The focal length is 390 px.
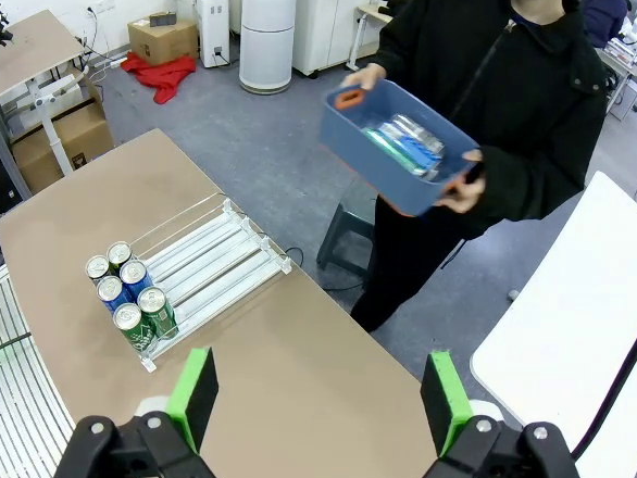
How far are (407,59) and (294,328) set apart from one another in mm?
619

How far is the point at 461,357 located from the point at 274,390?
1.29 metres

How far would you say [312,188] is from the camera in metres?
2.23

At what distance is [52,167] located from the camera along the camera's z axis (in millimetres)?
1809

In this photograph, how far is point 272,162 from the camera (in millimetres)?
2324

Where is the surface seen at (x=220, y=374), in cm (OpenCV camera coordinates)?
(-19.0, 26.1, 71.2)

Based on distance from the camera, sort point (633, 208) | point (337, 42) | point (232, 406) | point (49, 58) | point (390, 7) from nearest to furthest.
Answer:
1. point (232, 406)
2. point (633, 208)
3. point (49, 58)
4. point (390, 7)
5. point (337, 42)

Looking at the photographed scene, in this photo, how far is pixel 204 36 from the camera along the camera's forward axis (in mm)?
2658

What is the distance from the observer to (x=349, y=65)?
3.02m

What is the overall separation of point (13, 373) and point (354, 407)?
85.3 centimetres

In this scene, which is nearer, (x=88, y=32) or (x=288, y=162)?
(x=288, y=162)

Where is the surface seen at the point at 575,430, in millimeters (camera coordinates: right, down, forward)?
(601, 439, 694)

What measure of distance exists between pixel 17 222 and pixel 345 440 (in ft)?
3.28

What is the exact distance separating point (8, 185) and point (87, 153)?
0.53 m

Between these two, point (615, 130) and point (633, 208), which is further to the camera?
point (615, 130)

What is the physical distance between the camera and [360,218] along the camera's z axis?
5.230ft

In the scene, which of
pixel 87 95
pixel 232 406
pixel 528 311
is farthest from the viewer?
pixel 87 95

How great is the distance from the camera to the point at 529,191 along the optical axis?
64.1cm

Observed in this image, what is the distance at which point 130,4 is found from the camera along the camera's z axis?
9.269 ft

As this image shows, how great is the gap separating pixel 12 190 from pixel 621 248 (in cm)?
282.7

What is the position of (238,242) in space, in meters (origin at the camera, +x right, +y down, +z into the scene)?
(-0.185, 0.008, 0.895)

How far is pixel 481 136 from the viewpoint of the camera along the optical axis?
2.245 ft

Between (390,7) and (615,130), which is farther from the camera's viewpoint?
(615,130)
